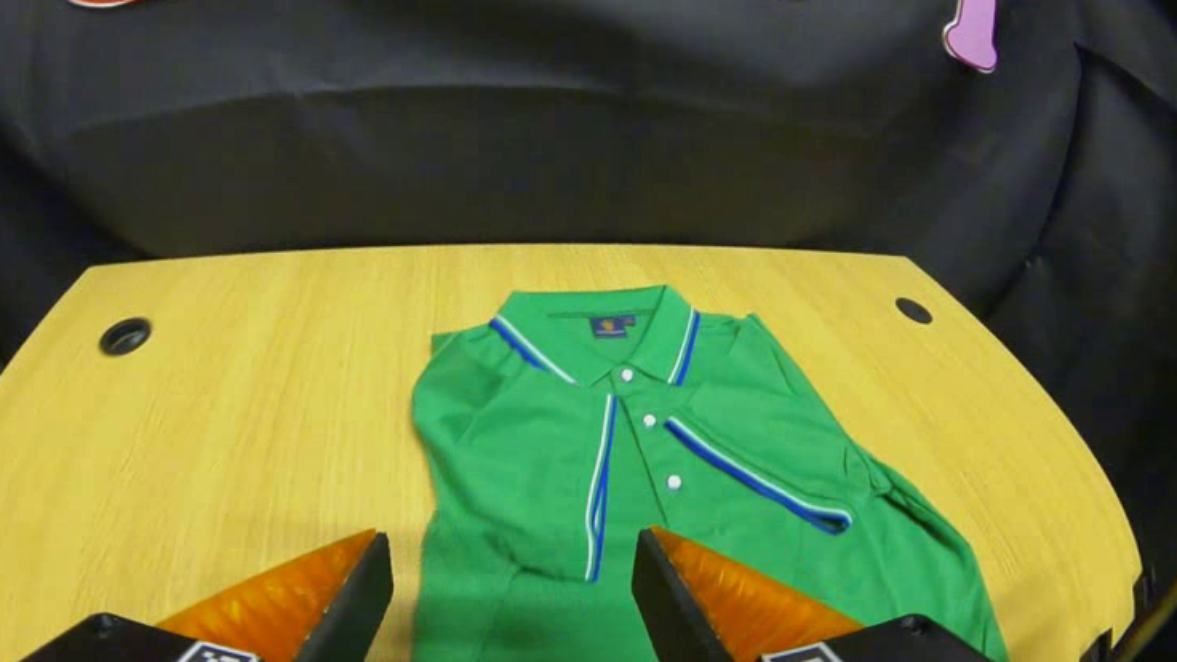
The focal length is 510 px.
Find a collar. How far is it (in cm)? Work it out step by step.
Pixel: (661, 352)
Edges: (503, 337), (695, 333)
Apparent size = sqrt((695 - 503)^2 + (337 - 333)^2) = 192 px
Physical size ≈ 15.3 cm
Depth = focal length * physical size / apparent size = 510 * 15.3 / 192 = 40.6 cm
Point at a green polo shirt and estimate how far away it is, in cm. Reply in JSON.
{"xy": [626, 416], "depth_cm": 32.2}
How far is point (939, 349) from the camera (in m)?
0.408
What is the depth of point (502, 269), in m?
0.478
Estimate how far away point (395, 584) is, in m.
0.217
